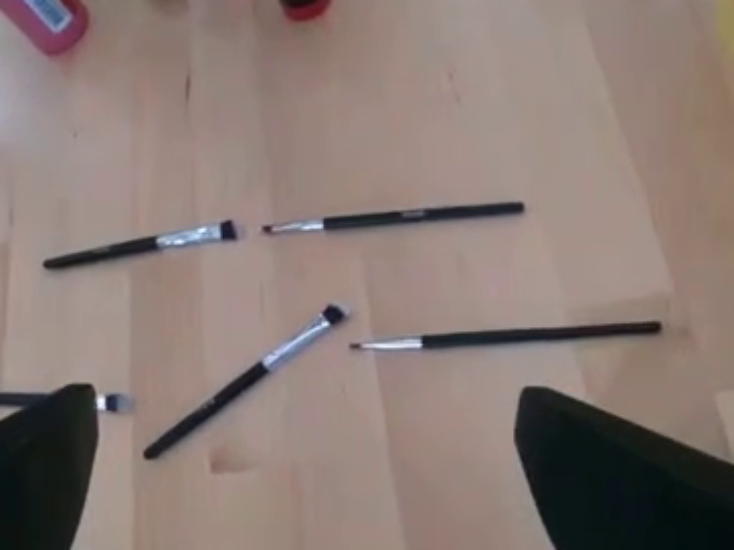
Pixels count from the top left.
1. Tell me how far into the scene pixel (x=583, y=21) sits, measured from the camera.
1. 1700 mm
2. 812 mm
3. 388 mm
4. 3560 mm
3. 388 mm
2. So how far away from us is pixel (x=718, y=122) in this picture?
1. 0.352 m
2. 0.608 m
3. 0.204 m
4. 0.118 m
1. 0.352 m
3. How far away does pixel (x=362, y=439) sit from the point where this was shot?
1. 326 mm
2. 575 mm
1. 326 mm
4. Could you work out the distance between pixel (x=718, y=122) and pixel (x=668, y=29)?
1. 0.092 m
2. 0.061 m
2. 0.061 m
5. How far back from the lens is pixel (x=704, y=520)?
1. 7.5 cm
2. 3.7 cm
1. 7.5 cm
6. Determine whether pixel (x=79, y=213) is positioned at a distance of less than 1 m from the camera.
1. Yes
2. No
1. Yes
